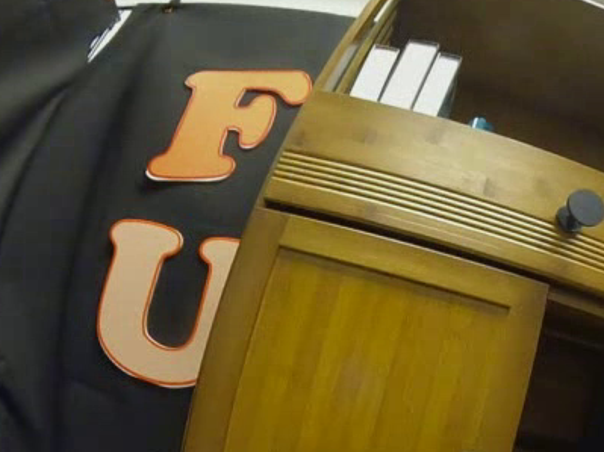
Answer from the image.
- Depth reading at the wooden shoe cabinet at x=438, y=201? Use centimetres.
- 42.1 centimetres
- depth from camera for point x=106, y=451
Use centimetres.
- 79.2 centimetres
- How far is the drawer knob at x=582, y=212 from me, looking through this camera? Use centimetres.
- 37.1 centimetres
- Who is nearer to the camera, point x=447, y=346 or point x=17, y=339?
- Point x=447, y=346
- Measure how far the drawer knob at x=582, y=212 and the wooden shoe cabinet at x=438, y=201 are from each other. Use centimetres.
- 12.7 centimetres
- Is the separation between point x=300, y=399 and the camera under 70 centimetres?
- Yes
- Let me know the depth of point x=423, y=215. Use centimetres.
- 41.6 centimetres
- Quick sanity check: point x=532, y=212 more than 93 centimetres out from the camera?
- No
